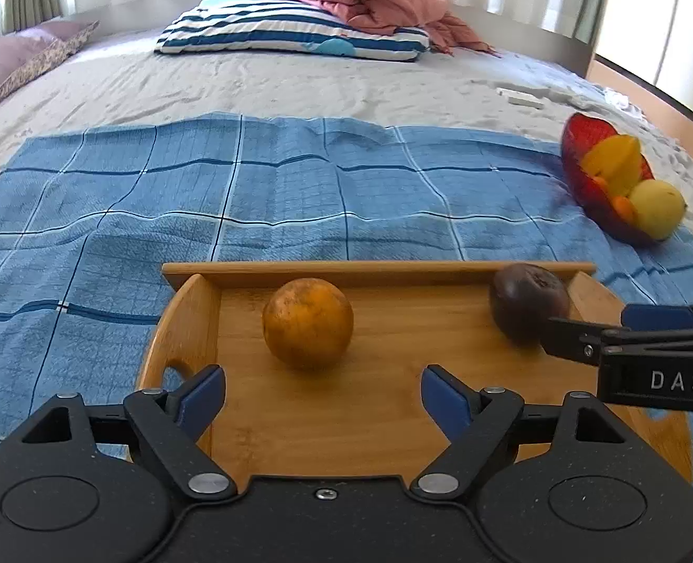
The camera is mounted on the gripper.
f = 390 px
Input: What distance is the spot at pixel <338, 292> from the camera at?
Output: 8.9 in
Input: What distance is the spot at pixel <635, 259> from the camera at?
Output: 14.7 in
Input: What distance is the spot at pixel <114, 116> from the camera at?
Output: 20.0 in
